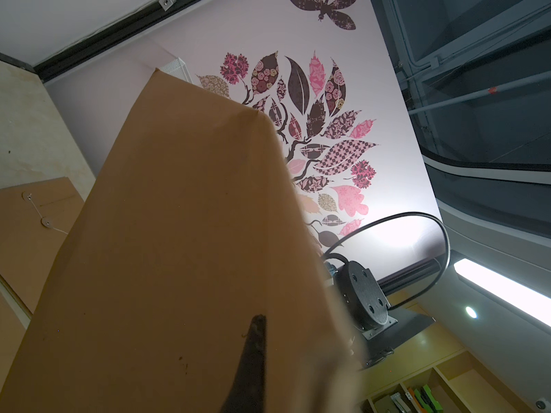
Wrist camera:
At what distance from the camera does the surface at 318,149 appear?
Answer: 73.6 cm
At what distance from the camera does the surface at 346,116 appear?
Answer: 72.3 cm
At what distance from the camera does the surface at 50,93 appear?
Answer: 63.2 cm
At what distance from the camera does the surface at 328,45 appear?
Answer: 68.4 cm
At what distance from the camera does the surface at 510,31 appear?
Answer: 175.5 cm
